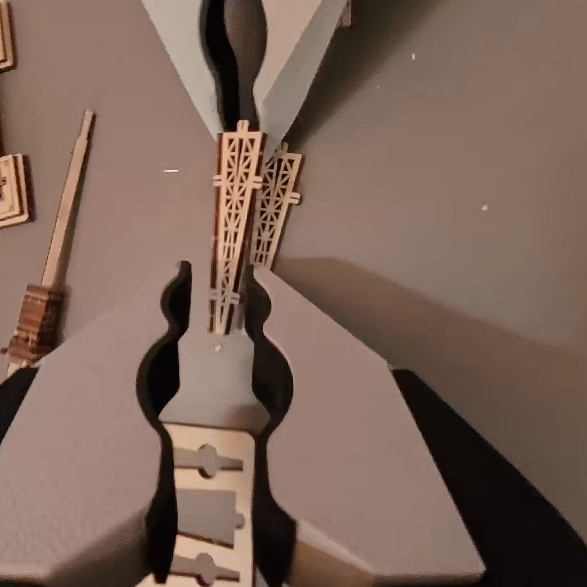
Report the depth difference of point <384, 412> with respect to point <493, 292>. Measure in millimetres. approximately -72 millimeters
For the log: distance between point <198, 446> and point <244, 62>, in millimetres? approximately 127 millimeters
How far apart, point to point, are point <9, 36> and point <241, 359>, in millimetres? approximately 150 millimeters
